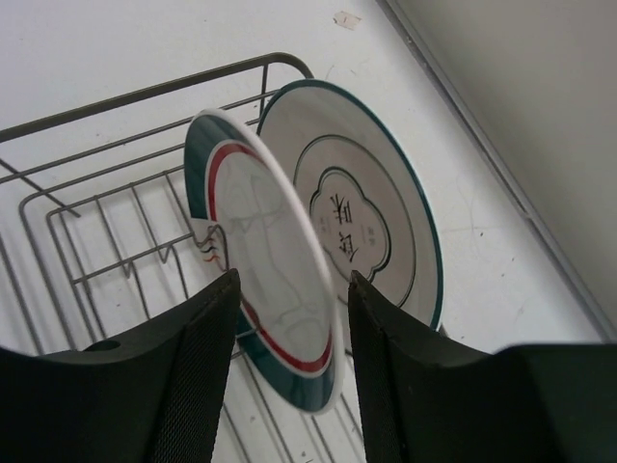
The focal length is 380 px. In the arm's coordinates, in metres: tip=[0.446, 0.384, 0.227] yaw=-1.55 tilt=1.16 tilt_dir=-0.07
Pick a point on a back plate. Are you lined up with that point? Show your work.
Back plate: pixel (352, 231)
Spot straight below the gripper: (264, 304)
Gap right in the picture ≈ 0.058 m
Gap up in the picture ≈ 0.050 m
Picture right, in the arm's axes = (cos(yaw), sin(yaw)) = (cos(-1.55), sin(-1.55)) = (0.021, -1.000)
Picture up, in the arm's axes = (-sin(yaw), cos(yaw)) = (1.000, 0.021)
Move = gap right × picture right + gap up × picture up = 0.058 × (0.021, -1.000) + 0.050 × (1.000, 0.021) = (0.051, -0.057) m
New position = tip + move = (0.446, 0.384) + (0.051, -0.057) = (0.497, 0.327) m
Distance to move = √(0.051² + (-0.057)²) = 0.076 m
Lined up (within 0.02 m)? 0.076 ≥ 0.02, so no
